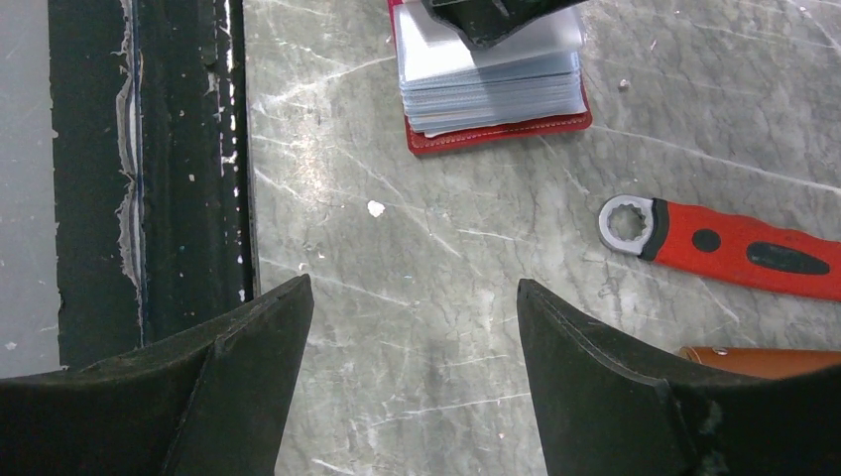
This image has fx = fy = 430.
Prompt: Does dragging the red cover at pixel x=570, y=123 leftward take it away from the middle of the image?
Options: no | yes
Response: no

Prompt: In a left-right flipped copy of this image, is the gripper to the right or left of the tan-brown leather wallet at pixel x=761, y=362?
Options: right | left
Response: right

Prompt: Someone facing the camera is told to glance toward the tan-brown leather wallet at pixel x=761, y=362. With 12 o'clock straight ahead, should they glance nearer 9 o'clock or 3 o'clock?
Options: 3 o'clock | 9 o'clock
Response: 9 o'clock

